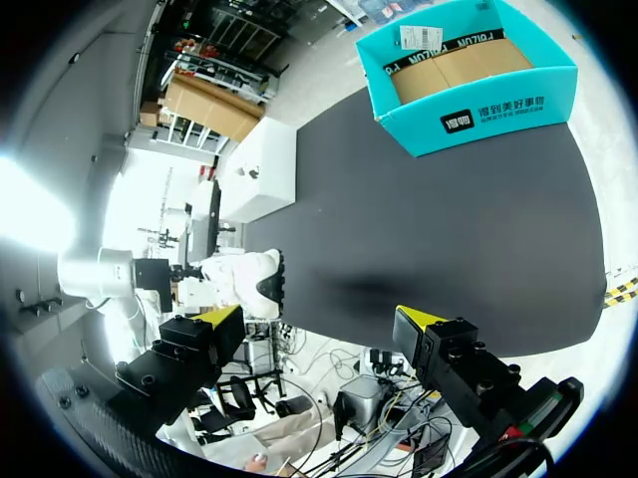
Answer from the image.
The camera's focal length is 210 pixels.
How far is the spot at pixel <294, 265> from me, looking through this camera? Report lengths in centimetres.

65.4

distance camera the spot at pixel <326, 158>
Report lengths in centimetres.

60.3

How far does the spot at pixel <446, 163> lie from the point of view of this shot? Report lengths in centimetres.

34.8

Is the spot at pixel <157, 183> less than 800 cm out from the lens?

Yes.

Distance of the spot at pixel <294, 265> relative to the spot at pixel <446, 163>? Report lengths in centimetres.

50.8

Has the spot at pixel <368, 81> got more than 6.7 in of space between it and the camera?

Yes.

